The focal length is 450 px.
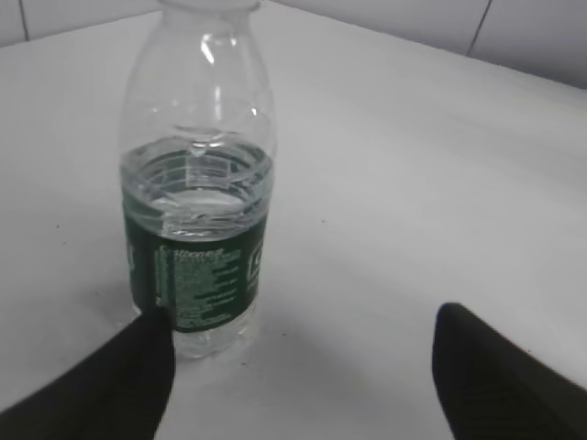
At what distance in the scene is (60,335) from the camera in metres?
0.19

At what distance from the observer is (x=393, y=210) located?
0.31m

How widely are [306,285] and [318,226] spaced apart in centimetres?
5.0

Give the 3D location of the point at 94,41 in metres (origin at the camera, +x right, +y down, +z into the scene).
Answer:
(-0.205, -0.169, 0.470)

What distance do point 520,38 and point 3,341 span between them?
646mm

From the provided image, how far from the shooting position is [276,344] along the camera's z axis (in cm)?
20.8

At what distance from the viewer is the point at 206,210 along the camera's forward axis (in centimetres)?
16.3

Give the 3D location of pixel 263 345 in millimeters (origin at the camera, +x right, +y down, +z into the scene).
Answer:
(-14, 64, 207)

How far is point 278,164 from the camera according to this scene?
13.08 inches

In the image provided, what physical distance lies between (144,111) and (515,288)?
0.30 meters

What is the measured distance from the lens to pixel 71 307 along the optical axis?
0.675 ft

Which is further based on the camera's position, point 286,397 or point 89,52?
point 89,52

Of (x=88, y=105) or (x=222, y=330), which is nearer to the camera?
(x=222, y=330)

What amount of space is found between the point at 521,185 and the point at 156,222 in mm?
299

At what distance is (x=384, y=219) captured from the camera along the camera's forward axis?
0.975ft

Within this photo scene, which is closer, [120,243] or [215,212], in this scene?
[215,212]

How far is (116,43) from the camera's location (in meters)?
0.48
